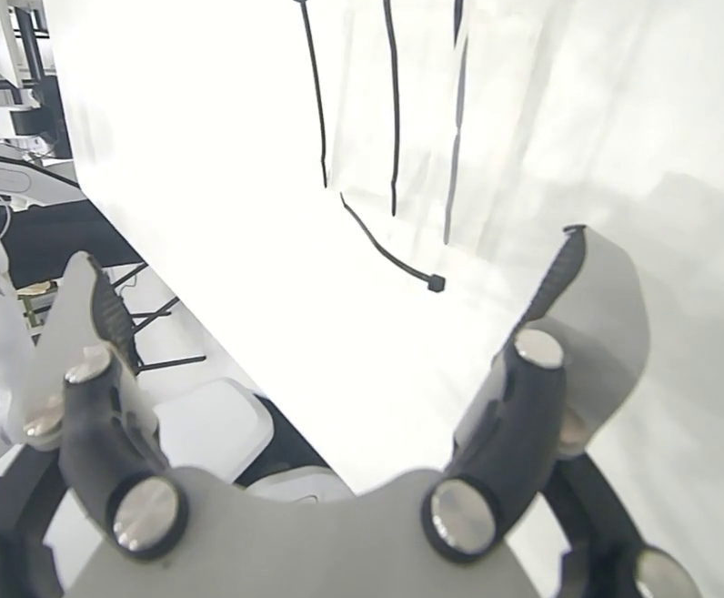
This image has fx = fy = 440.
[request] What's the camera depth reading for the point at (244, 211)?
[reply] From the look of it, the point at (244, 211) is 11.2 inches from the camera.
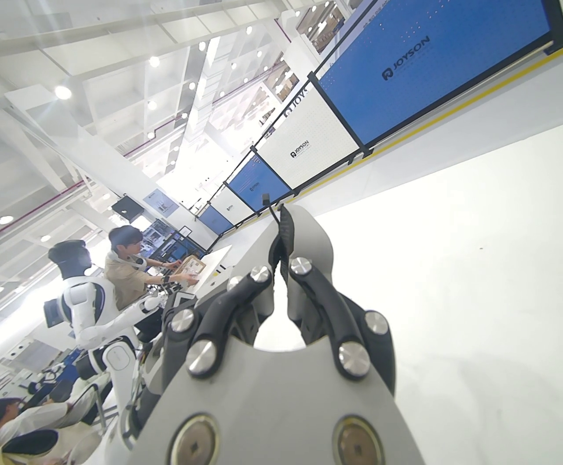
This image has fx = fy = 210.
[request] What's the camera depth reading for the point at (401, 115)?
[reply] From the look of it, the point at (401, 115) is 78.7 inches from the camera.
